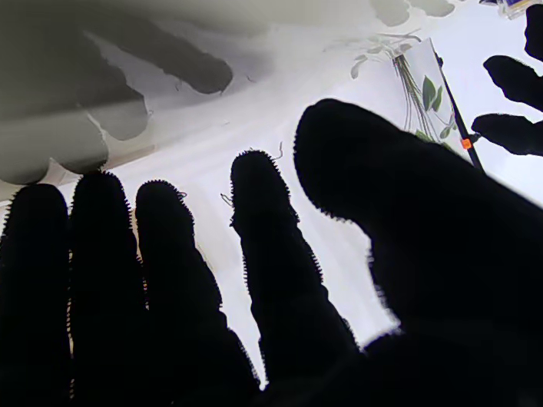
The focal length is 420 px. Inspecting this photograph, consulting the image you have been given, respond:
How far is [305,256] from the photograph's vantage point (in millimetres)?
115

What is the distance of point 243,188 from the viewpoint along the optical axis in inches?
4.73

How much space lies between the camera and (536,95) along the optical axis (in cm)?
28.9

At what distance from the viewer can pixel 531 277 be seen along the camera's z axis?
0.060 meters

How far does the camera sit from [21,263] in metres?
0.090

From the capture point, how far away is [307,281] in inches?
4.35

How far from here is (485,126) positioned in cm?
27.8

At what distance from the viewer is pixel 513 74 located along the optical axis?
0.977ft
